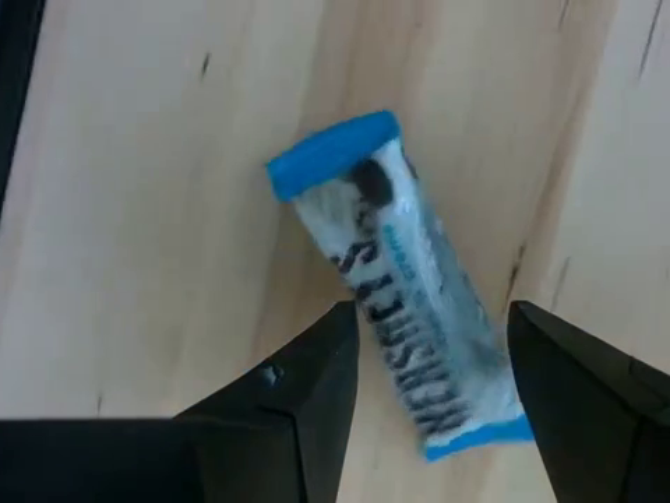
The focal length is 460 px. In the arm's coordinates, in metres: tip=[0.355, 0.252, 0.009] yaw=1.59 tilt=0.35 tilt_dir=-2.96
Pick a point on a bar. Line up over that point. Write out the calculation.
Bar: pixel (398, 285)
Where the gripper would land: (445, 325)
Gap right in the picture ≈ -0.011 m
Gap up in the picture ≈ 0.010 m
Picture right, in the arm's axes = (cos(yaw), sin(yaw)) = (cos(1.59), sin(1.59)) = (-0.019, 1.000)
Picture up, in the arm's axes = (-sin(yaw), cos(yaw)) = (-1.000, -0.019)
Move = gap right * picture right + gap up * picture up = -0.011 * (-0.019, 1.000) + 0.010 * (-1.000, -0.019) = (-0.010, -0.011) m
Target = tip + move = (0.355, 0.252) + (-0.010, -0.011) = (0.345, 0.241) m
Length of the move = sqrt((-0.010)^2 + (-0.011)^2) = 0.015 m
Already lined up (within 0.02 m)? 0.015 < 0.02, so yes
